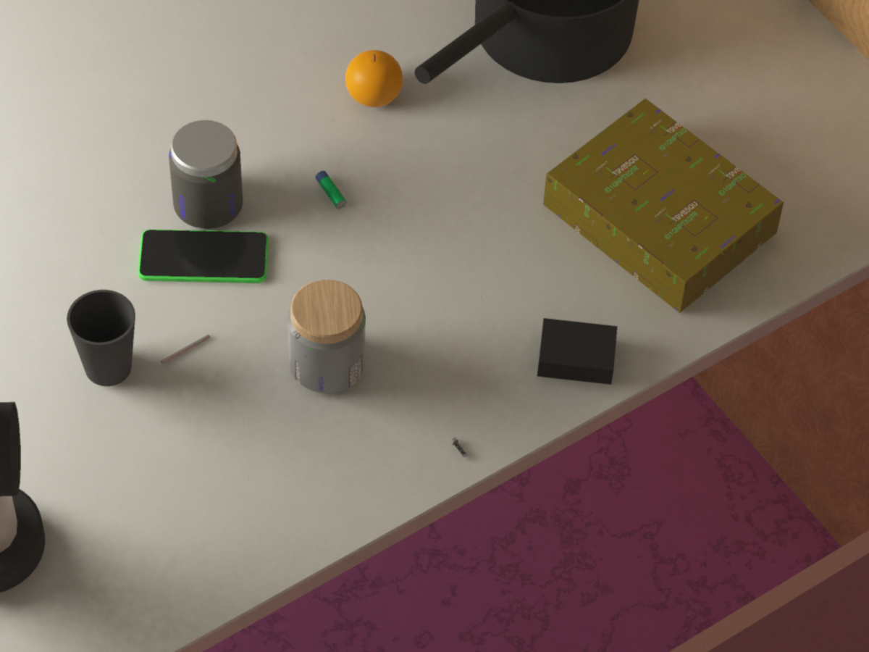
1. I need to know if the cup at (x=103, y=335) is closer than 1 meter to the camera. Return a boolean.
false
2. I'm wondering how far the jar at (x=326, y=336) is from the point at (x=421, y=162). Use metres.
0.36 meters
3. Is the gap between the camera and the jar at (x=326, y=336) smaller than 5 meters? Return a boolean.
true
